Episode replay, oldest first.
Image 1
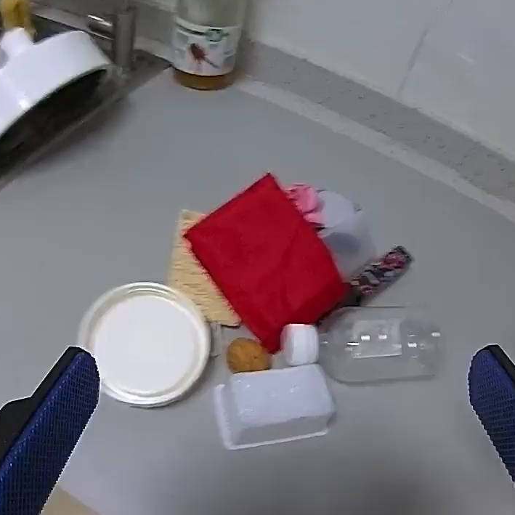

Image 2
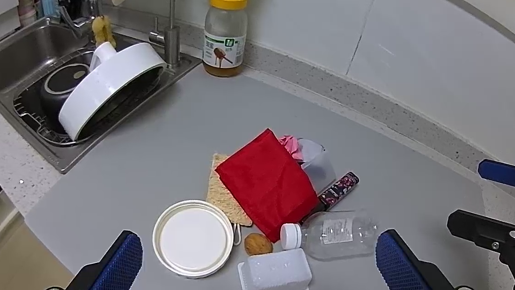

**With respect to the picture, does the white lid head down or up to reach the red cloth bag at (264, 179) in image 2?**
up

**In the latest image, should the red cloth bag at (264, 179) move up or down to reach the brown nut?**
down

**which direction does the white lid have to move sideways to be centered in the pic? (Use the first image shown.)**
right

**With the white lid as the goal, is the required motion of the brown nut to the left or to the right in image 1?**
left

